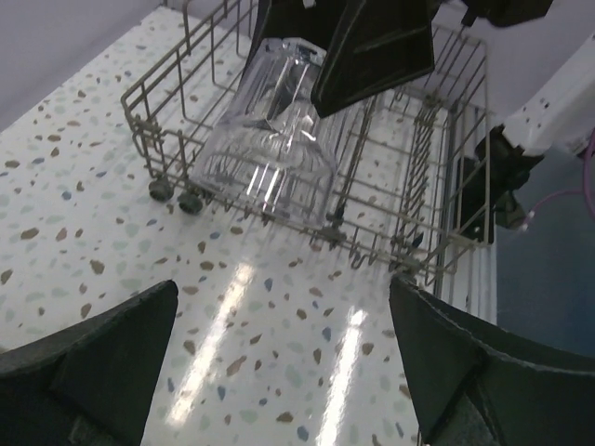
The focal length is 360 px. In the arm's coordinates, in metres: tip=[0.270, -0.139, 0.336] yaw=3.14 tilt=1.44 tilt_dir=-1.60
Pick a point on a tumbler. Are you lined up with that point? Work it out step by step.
Tumbler: at (271, 143)
Spot straight below the gripper: (247, 405)
Offset right in the image ≈ -0.009 m, ignoring height (the point only appears right of the landing spot because of the viewpoint)
Offset up in the image ≈ 0.068 m
Image right, in the arm's axes = (cos(yaw), sin(yaw)) = (cos(3.14), sin(3.14)) = (-1.000, 0.002)
Image up, in the arm's axes = (-sin(yaw), cos(yaw)) = (-0.002, -1.000)
Move = offset right × image right + offset up × image up = -0.009 × (-1.000, 0.002) + 0.068 × (-0.002, -1.000) = (0.009, -0.068) m
Target = tip + move = (0.270, -0.139) + (0.009, -0.068) = (0.279, -0.207) m
Distance to move = √(0.009² + (-0.068)²) = 0.069 m
Lined up (within 0.02 m)? 0.069 ≥ 0.02, so no
